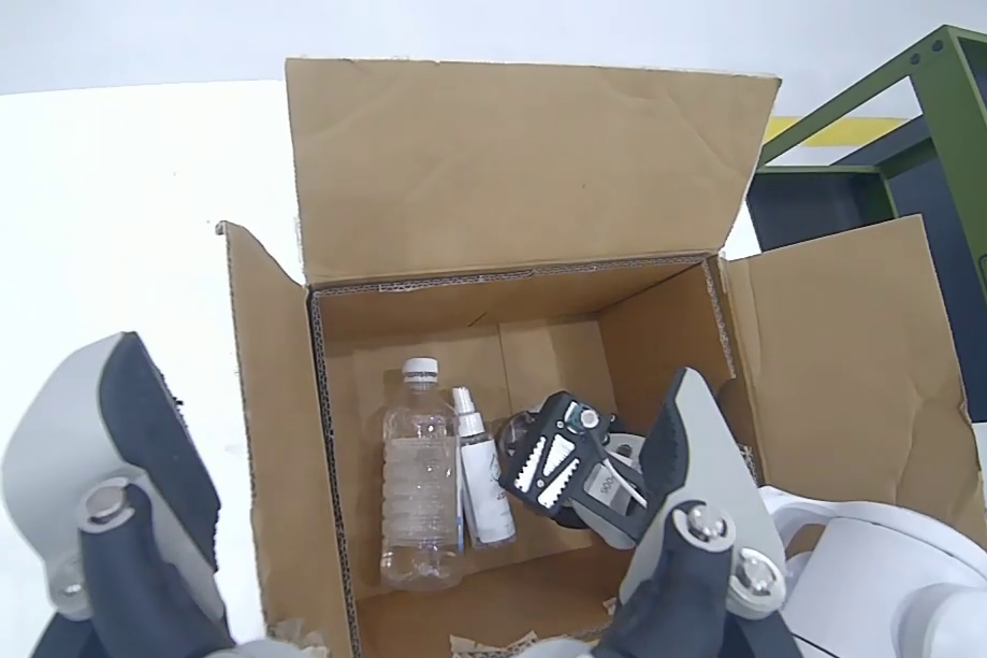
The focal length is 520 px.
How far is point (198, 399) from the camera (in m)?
0.43
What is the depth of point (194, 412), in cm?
43.0
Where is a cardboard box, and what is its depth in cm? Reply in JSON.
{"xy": [531, 227], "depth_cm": 32.4}
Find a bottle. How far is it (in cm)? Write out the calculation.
Position in the image: (421, 428)
Endpoints: (421, 357), (421, 589)
Size in pixels = 589 - 357 = 232 px
Actual size ≈ 18.3 cm
Distance from the camera = focal length × actual size / size in pixels = 520 × 18.3 / 232 = 41.0 cm
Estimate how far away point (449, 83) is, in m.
0.27
